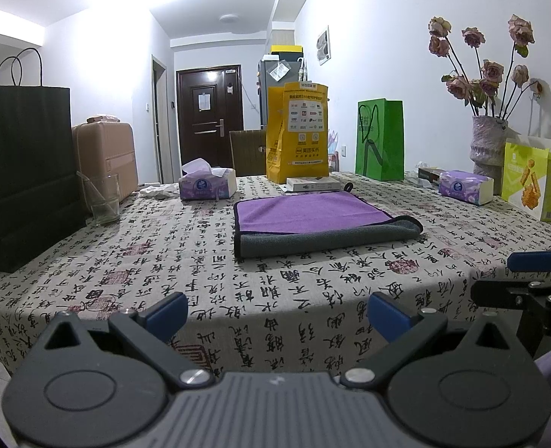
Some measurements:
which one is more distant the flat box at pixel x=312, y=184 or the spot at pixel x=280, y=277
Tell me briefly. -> Looks like the flat box at pixel x=312, y=184.
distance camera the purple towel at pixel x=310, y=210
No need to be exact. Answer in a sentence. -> The purple towel at pixel x=310, y=210 sits about 562 mm away.
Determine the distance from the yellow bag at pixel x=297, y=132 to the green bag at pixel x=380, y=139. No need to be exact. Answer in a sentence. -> It's about 273 mm.
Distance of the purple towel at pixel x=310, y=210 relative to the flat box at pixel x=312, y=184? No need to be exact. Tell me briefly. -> About 191 mm apart.
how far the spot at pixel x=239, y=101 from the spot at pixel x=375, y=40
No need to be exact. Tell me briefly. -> ~3570 mm
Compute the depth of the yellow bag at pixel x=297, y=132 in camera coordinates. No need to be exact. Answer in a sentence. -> It's about 791 mm away.
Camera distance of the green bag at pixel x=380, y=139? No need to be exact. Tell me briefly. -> 832 mm or so.
